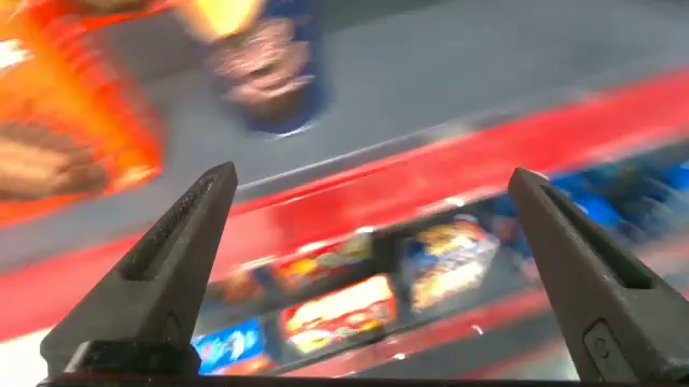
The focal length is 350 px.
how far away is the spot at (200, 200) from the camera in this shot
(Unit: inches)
4.0 in

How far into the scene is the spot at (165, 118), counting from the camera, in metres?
0.245 m

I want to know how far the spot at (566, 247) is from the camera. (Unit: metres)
0.092 m

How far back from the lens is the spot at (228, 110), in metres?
0.242 m

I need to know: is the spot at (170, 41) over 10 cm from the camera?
Yes

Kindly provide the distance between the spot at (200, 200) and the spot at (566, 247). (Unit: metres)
0.101 m

